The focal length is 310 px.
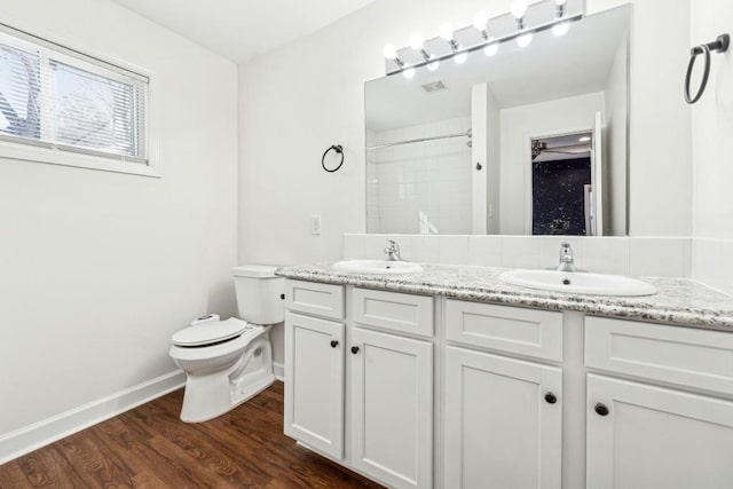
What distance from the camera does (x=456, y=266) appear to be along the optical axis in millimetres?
1577

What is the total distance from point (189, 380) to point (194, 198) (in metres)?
1.23

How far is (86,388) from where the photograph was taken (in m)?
1.77

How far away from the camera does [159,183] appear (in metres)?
2.09

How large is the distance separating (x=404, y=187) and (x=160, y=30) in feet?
6.36

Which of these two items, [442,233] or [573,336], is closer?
[573,336]

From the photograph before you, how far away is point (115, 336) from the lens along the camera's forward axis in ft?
6.21

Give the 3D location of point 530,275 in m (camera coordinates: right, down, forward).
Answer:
(0.65, 0.12, 1.25)

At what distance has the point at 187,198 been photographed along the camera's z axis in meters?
2.24

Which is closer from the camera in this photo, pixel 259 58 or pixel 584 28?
pixel 584 28

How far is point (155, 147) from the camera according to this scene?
2.05 m

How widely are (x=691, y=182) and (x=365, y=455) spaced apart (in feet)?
5.29

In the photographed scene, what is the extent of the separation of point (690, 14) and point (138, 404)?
3314 millimetres

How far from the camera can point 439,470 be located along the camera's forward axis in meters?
1.11

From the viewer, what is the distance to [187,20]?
6.59ft

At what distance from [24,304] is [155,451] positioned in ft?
3.23

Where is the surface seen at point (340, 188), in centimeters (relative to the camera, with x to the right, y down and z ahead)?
(-17, -36, 202)

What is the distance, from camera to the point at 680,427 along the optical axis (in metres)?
0.76

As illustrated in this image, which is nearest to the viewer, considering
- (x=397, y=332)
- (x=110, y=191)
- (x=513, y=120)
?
(x=397, y=332)

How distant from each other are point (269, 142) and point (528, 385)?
222 centimetres

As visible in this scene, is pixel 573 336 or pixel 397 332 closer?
pixel 573 336

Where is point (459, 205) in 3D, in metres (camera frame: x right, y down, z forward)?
(0.48, -0.20, 1.62)

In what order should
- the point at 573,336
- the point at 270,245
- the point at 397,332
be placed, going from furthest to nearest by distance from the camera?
the point at 270,245, the point at 397,332, the point at 573,336
